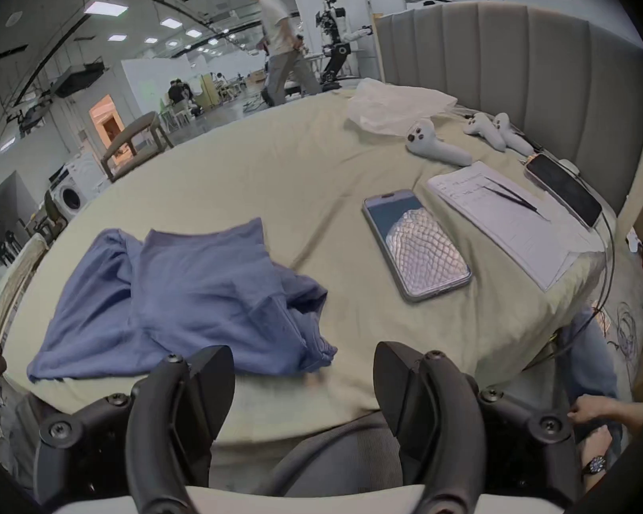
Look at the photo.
Point x=356, y=52 closer than point x=195, y=198?
[A] Yes
[B] No
[B] No

Point x=258, y=105 closer than point x=338, y=415?
[A] No
[B] Yes
[A] No

Point x=310, y=160 closer than point x=162, y=70?
[A] No
[B] Yes
[B] Yes

